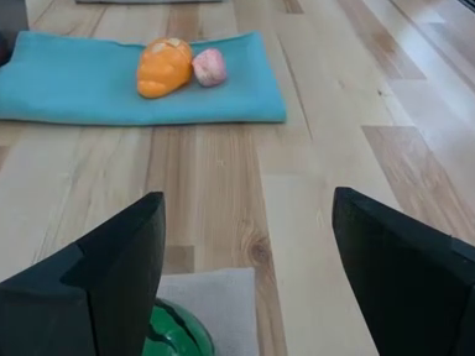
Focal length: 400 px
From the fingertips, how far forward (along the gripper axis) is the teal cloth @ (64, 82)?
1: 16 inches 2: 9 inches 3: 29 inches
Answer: 2
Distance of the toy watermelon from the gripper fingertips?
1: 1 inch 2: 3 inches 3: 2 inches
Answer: 3
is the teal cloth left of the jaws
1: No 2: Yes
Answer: 2
